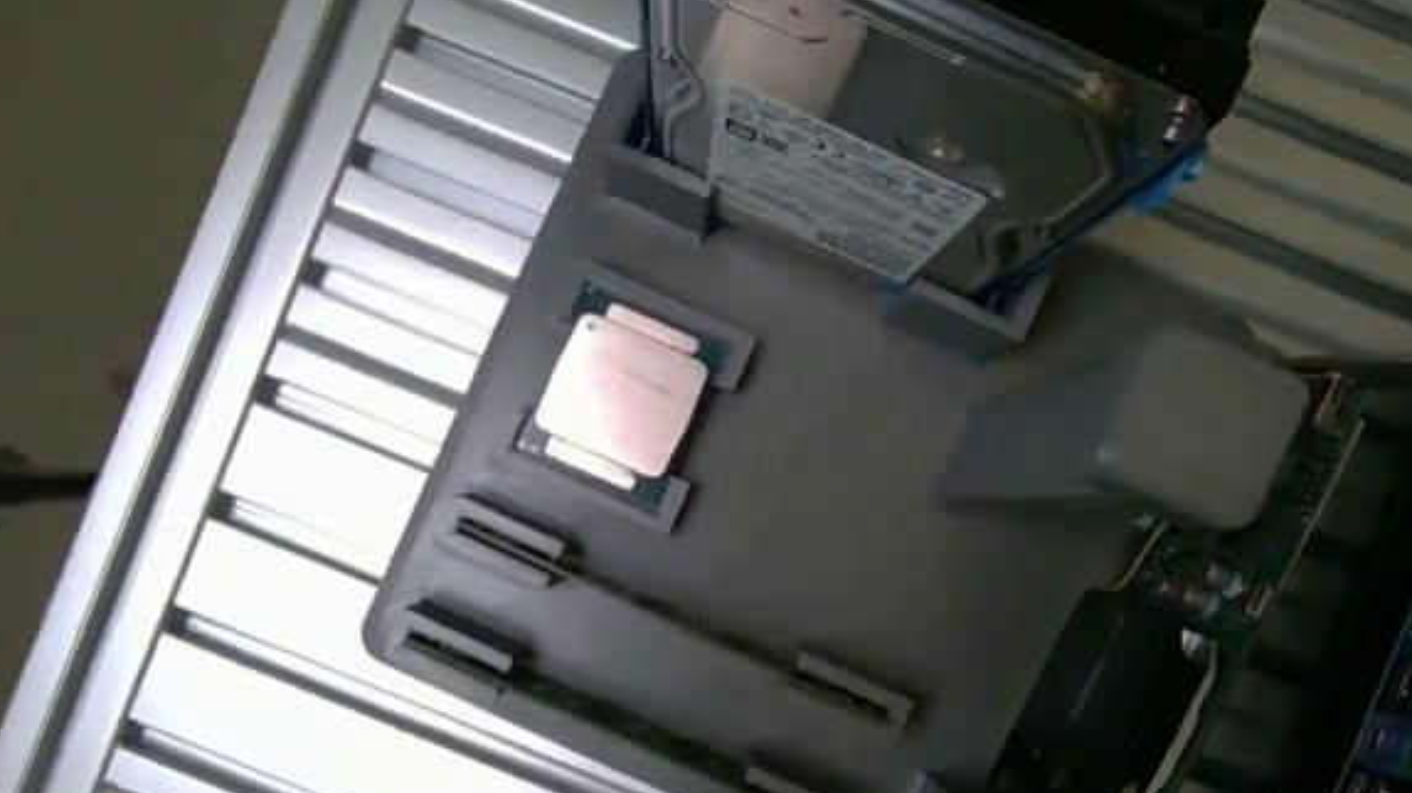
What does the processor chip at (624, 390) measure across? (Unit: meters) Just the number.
0.043

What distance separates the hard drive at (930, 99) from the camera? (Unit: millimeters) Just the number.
175

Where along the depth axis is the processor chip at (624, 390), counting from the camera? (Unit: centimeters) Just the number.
28.6

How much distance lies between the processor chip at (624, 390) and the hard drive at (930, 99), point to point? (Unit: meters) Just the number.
0.132

